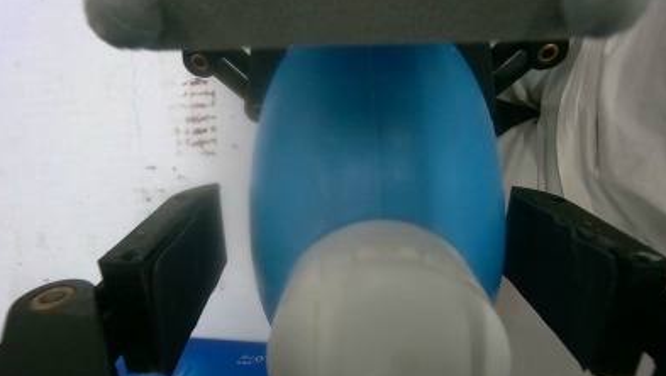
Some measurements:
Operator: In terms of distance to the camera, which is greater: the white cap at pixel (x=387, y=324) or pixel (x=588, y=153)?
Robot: pixel (x=588, y=153)
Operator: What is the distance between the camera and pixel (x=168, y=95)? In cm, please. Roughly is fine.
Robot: Roughly 34cm from the viewpoint.
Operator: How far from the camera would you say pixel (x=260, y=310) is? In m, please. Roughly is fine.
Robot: It's 0.37m away.
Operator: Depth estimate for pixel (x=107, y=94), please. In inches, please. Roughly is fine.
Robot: Roughly 14in from the viewpoint.
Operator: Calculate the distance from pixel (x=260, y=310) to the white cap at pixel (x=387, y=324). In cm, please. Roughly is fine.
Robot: 33cm or so.
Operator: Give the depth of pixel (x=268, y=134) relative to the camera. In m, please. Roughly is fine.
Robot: About 0.09m.
